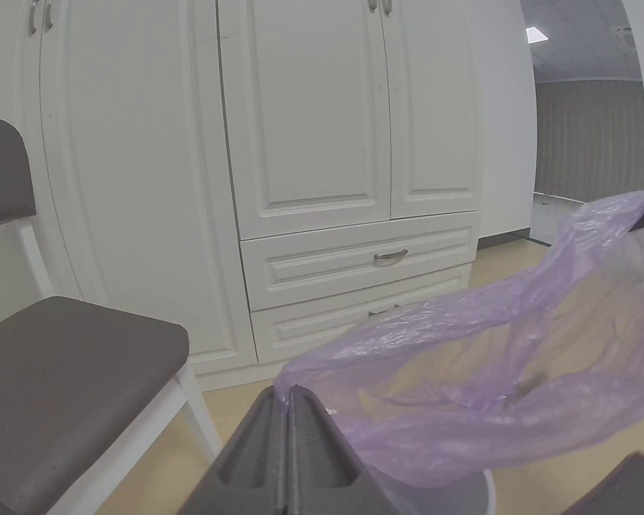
The distance from the camera to the point at (505, 273) is 1382 millimetres.
The depth of the point at (479, 226) is 828 millimetres.
The distance between the lens and the point at (208, 307) is 562 millimetres.
The difference in camera distance, the point at (134, 342) minus the point at (126, 432), is 55 millimetres.
The distance between the camera and the point at (409, 267) comes out to 754 millimetres.
Measured from the camera, the point at (141, 394) is 169 millimetres away.
